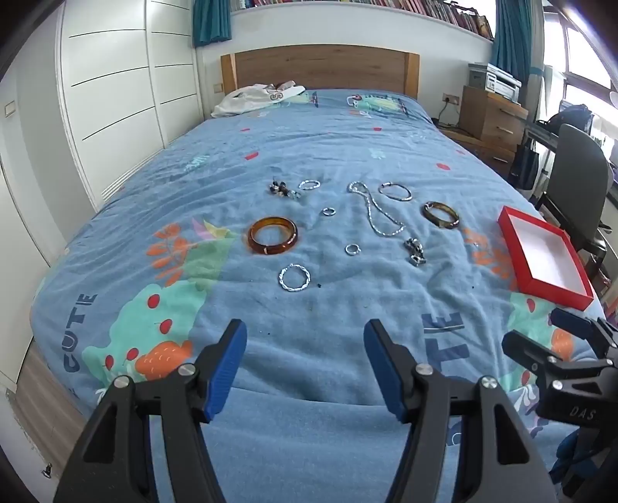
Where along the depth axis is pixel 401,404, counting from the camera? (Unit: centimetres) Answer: 6.2
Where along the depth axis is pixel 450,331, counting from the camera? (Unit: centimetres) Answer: 23.4
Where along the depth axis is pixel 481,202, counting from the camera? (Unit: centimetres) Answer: 42.5
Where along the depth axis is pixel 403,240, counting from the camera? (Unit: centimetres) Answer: 33.7
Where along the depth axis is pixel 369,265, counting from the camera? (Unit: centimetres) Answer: 30.9
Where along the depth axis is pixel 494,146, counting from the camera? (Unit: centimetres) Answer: 126.4
